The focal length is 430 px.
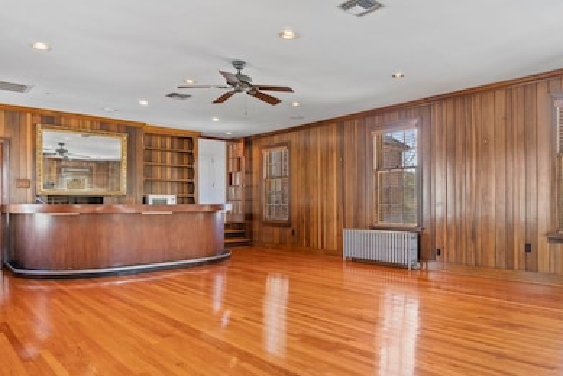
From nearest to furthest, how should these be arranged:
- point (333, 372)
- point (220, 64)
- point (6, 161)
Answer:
point (333, 372) < point (220, 64) < point (6, 161)

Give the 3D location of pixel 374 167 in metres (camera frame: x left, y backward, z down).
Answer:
(-1.75, -7.85, -0.38)

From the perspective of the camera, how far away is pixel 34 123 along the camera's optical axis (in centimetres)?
815

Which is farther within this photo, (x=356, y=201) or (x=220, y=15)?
(x=356, y=201)

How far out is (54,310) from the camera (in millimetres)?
4547

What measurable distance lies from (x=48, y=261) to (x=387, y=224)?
5.32 m

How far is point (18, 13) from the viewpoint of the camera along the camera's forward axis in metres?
4.09

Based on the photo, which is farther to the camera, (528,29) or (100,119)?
(100,119)

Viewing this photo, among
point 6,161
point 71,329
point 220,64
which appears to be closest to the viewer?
point 71,329

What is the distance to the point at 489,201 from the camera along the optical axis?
6.00 metres

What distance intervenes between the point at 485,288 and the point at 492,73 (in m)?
2.81

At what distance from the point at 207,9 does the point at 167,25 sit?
57cm

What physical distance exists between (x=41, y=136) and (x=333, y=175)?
5411 mm

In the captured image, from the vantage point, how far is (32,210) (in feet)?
20.4

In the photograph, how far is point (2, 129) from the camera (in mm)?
7835

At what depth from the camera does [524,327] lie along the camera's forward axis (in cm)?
352

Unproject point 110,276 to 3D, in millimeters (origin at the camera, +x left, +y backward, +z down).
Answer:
(2393, -6358, 1276)

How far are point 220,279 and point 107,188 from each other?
13.7ft

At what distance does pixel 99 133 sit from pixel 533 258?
8.01 meters

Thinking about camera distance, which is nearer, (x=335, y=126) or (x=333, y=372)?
(x=333, y=372)

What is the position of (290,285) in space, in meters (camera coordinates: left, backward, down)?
(-0.14, -5.61, 1.29)

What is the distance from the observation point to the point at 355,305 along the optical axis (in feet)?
14.6

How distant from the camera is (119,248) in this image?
21.6ft
